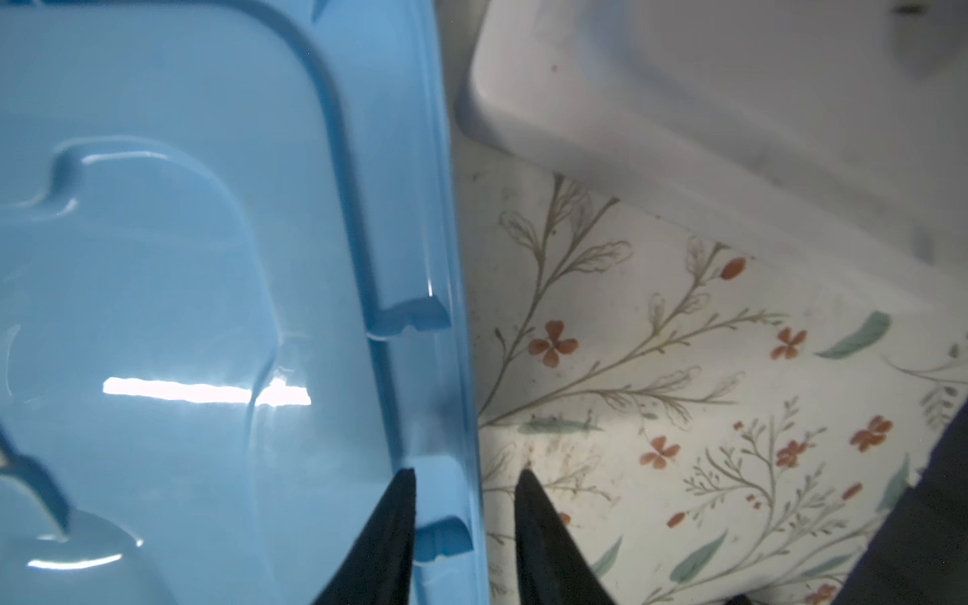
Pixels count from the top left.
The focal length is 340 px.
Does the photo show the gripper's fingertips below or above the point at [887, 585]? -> above
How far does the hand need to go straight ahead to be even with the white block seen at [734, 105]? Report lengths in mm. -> 33 mm
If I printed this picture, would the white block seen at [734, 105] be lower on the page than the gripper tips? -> no
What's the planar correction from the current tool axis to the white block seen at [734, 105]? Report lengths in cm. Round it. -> right 7 cm, up 9 cm
